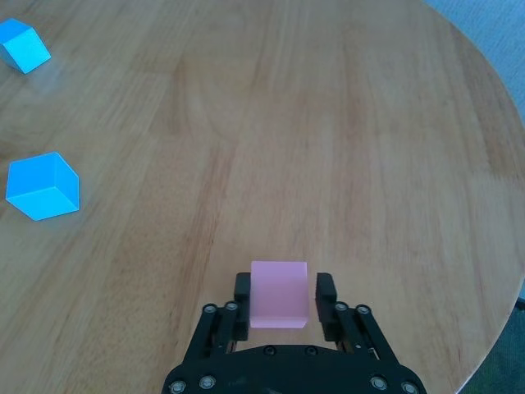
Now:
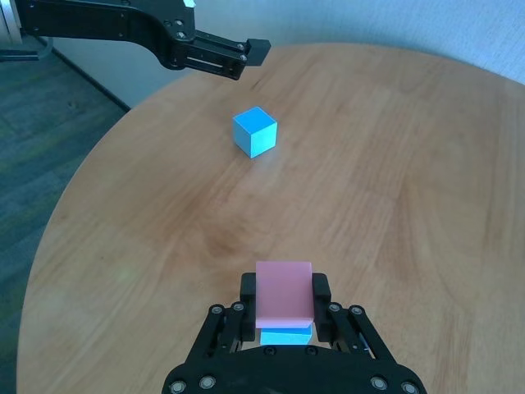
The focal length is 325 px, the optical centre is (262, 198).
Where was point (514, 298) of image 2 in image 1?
[274, 120]
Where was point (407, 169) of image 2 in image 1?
[185, 45]
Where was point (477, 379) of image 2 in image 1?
[236, 187]
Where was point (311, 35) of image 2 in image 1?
out of view
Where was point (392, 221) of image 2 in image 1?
[168, 90]
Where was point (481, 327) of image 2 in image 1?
[243, 148]
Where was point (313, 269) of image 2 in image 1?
[89, 148]
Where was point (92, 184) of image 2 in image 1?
out of view
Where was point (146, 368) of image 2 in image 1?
out of view
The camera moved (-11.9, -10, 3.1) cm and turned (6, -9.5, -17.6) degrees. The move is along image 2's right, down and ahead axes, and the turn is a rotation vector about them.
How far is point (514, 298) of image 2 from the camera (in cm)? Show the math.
Match in image 1: (274, 120)
Lens distortion: small
Corrected for the turn = (274, 120) rotated by (-6, 9.5, 17.6) degrees = (346, 169)
Parallax in x = 346 − 514 = -168 px
Pixels from centre = 346 − 262 = 84 px
Depth = (focal length × move right − pixels from centre × move ahead) ÷ parallax = (325 × (-11.9) − 84 × 3.1) ÷ (-168) = (-3867.5 − 260.4) ÷ (-168) = -4127.9 ÷ (-168) = 24.6 cm
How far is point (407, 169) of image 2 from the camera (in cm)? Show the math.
Match in image 1: (185, 45)
Lens distortion: small
Corrected for the turn = (185, 45) rotated by (-6, 9.5, 17.6) degrees = (283, 79)
Parallax in x = 283 − 407 = -124 px
Pixels from centre = 283 − 262 = 21 px
Depth = (focal length × move right − pixels from centre × move ahead) ÷ parallax = (325 × (-11.9) − 21 × 3.1) ÷ (-124) = (-3867.5 − 65.1) ÷ (-124) = -3932.6 ÷ (-124) = 31.7 cm
